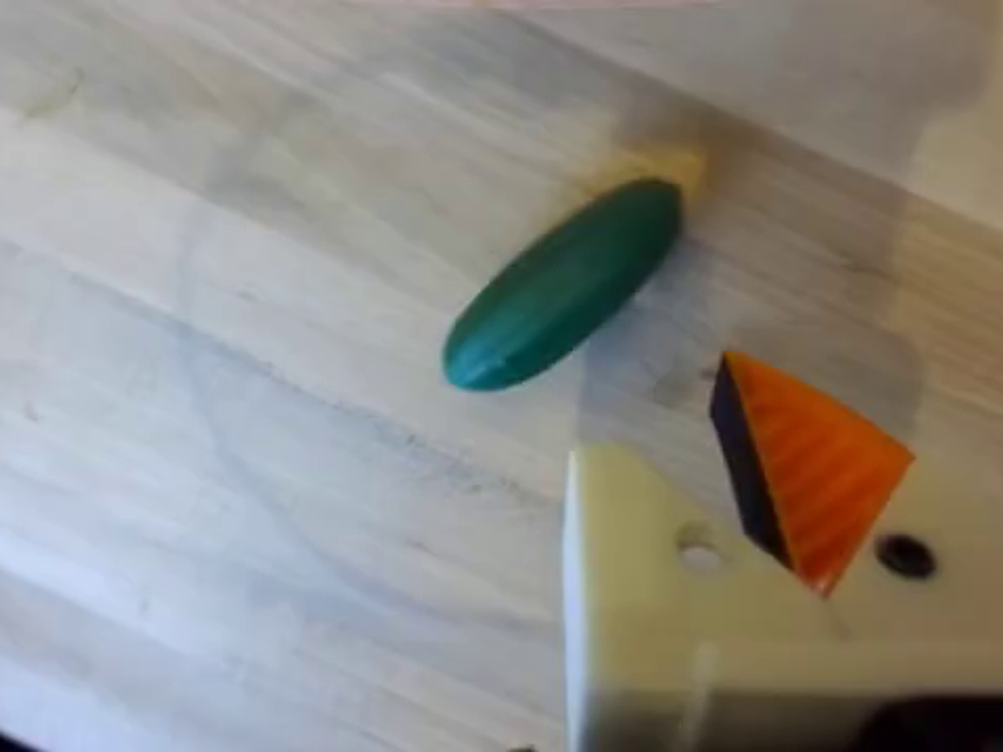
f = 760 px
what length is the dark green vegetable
93 millimetres
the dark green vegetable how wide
32 millimetres
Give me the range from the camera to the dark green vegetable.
229 millimetres
